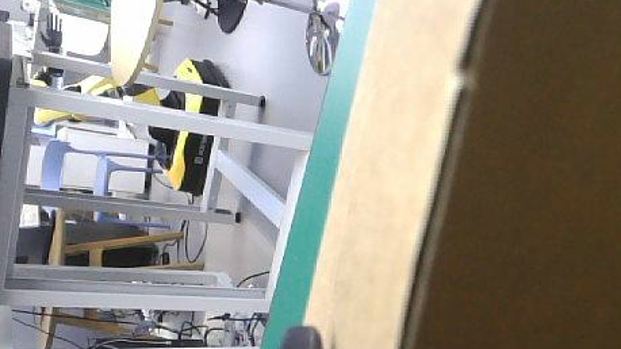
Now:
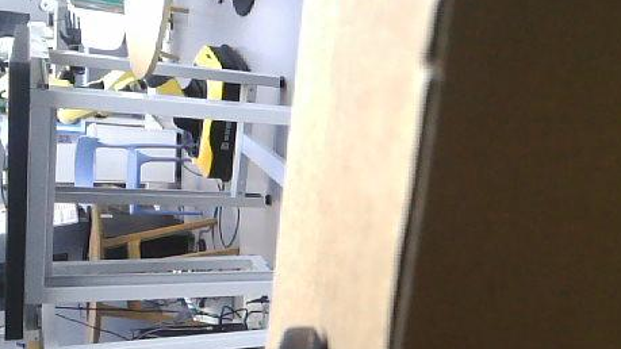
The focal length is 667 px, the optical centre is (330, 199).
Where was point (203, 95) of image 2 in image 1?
[181, 107]
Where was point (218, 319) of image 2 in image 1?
[177, 334]
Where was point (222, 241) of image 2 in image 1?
[187, 255]
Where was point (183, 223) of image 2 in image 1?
[147, 235]
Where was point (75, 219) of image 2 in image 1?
[36, 223]
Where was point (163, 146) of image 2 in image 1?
[134, 156]
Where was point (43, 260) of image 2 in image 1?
[6, 261]
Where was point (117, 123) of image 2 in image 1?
[88, 129]
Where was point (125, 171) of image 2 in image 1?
[93, 177]
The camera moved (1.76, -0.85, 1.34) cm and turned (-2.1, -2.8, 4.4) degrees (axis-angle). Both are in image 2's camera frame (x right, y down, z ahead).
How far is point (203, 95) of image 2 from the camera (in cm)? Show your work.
In image 1: (181, 107)
Lens distortion: small
Without the rotation = (181, 107) rotated by (2.1, 2.8, -4.4) degrees = (207, 93)
Shift in x = 207 - 203 = 4 px, too small to triangulate
Estimated depth ~ 349.8 cm
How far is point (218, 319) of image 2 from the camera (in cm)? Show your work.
In image 1: (177, 334)
Lens distortion: small
Without the rotation = (177, 334) rotated by (2.1, 2.8, -4.4) degrees = (222, 317)
Shift in x = 222 - 218 = 4 px, too small to triangulate
Estimated depth ~ 334.1 cm
